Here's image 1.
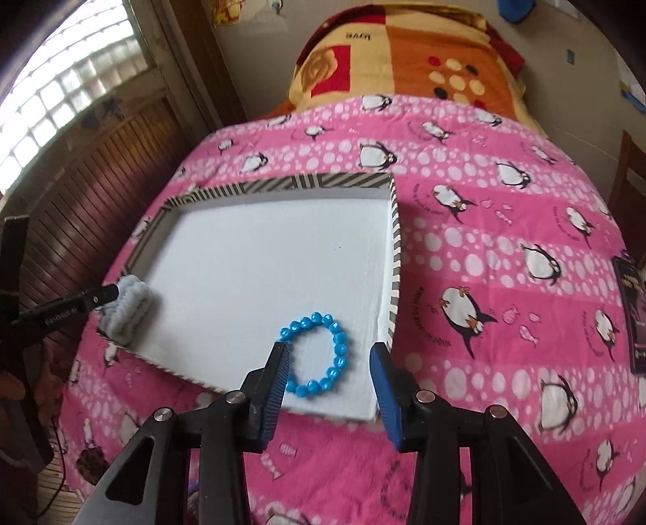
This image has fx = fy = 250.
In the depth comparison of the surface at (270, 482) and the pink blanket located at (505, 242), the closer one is the surface at (270, 482).
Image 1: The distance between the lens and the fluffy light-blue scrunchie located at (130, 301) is 21.7 cm.
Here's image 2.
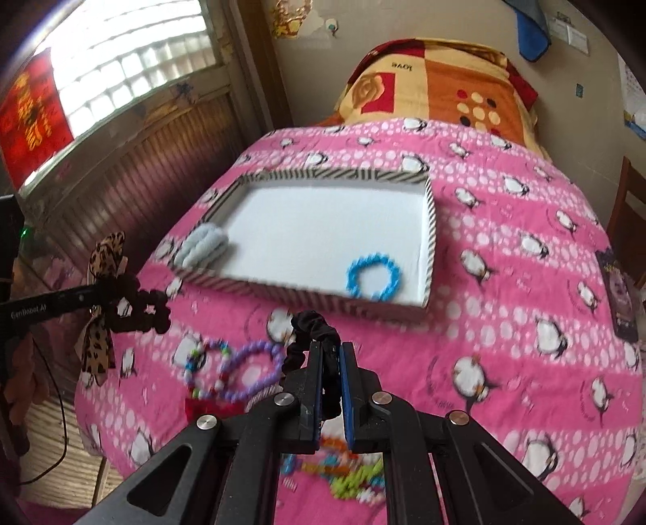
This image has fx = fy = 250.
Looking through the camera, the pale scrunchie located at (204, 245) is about 30.1 cm away.
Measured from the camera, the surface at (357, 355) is 22.0 cm away.
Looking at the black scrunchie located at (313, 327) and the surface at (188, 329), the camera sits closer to the black scrunchie located at (313, 327).
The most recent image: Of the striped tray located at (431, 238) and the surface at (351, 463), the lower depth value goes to the surface at (351, 463).
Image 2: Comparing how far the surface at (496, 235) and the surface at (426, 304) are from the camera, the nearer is the surface at (426, 304).
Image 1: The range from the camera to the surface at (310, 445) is 15.2 cm.
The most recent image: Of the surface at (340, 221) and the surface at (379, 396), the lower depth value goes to the surface at (379, 396).
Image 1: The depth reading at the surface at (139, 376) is 20.4 cm.
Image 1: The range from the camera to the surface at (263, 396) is 7.8 cm.
